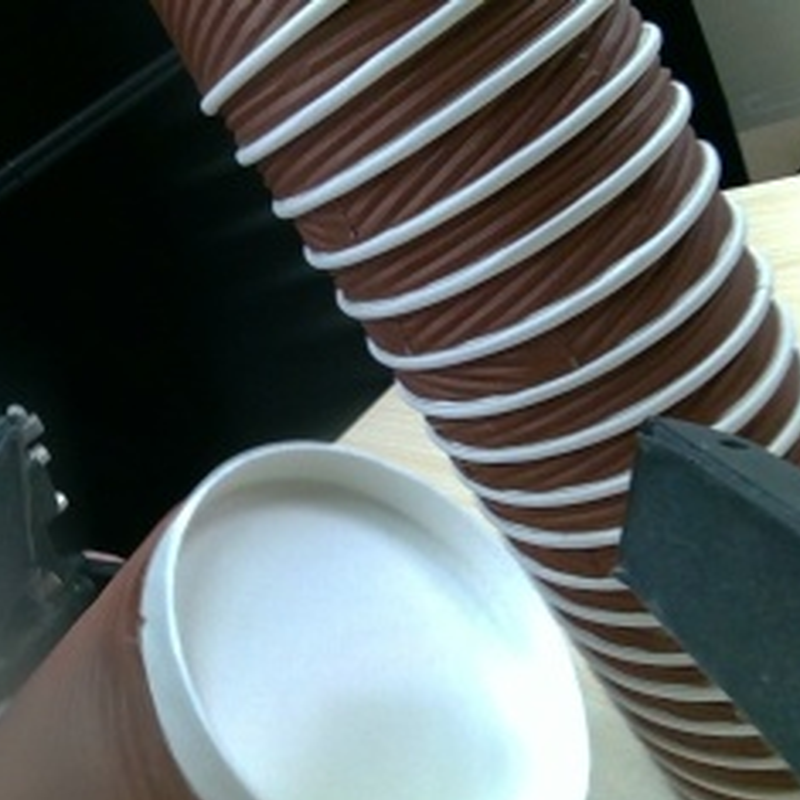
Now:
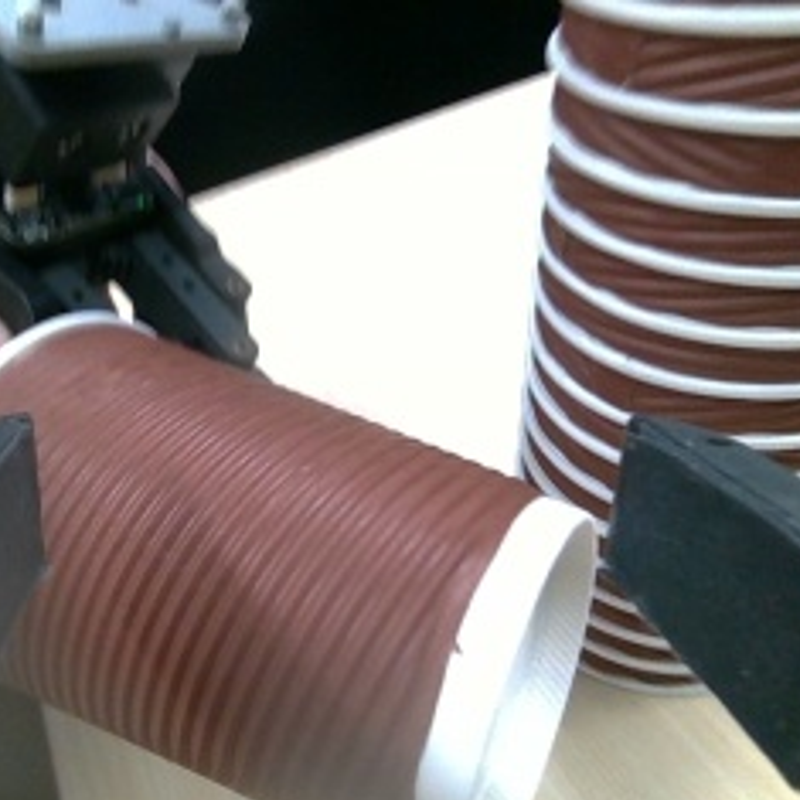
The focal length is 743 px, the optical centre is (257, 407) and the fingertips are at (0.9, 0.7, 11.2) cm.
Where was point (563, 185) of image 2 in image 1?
[436, 427]
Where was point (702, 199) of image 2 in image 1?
[513, 400]
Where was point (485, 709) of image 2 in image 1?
out of view
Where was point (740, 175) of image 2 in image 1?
[522, 375]
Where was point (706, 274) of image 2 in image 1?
[562, 448]
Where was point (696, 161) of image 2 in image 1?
[487, 379]
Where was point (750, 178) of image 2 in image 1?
[530, 374]
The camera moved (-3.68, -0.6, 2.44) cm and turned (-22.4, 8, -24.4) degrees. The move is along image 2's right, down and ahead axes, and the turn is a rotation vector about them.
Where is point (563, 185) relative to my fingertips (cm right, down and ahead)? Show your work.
Match in image 1: (436, 427)
Lens distortion: small
With the camera's turn undone = (436, 427) rotated by (22.4, -8, 24.4) degrees = (375, 191)
Shift in x = 375 - 563 = -188 px
Pixels from centre = 375 - 257 = 118 px
Depth = (focal length * move right - pixels from centre * move ahead) / shift = (743 * (-3.68) - 118 * 2.44) / (-188) = (-2734.24 - 287.92) / (-188) = -3022.16 / (-188) = 16.1 cm
Right of the camera = (x - centre x) * depth / focal length = (563 - 257) * 16.1 / 743 = 6.6 cm
Down from the camera = (y - centre y) * depth / focal length = (185 - 407) * 16.1 / 743 = -4.8 cm
Offset = (right, down, depth) - fingertips = (6.6, -4.8, 16.1) - (0.9, 0.7, 11.2) = (5.7, -5.5, 4.9) cm
Is that point where the fingertips would close? no
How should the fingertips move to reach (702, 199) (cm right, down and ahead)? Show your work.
Match in image 1: (513, 400)
Lens distortion: small
With the camera's turn undone = (513, 400) rotated by (22.4, -8, 24.4) degrees = (456, 199)
Shift in x = 456 - 702 = -246 px
Pixels from centre = 456 - 257 = 199 px
Depth = (focal length * move right - pixels from centre * move ahead) / shift = (743 * (-3.68) - 199 * 2.44) / (-246) = (-2734.24 - 485.56) / (-246) = -3219.8 / (-246) = 13.1 cm
Right of the camera = (x - centre x) * depth / focal length = (702 - 257) * 13.1 / 743 = 7.8 cm
Down from the camera = (y - centre y) * depth / focal length = (199 - 407) * 13.1 / 743 = -3.7 cm
Offset = (right, down, depth) - fingertips = (7.8, -3.7, 13.1) - (0.9, 0.7, 11.2) = (6.9, -4.4, 1.9) cm
Is that point where the fingertips would close? no
